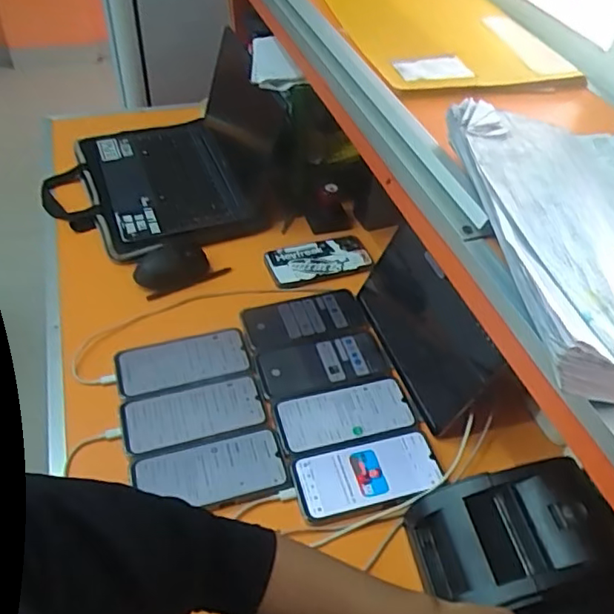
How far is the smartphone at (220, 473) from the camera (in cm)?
65.6
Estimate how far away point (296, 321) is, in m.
0.828
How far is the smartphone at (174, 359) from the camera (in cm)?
76.7
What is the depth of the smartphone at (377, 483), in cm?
66.8
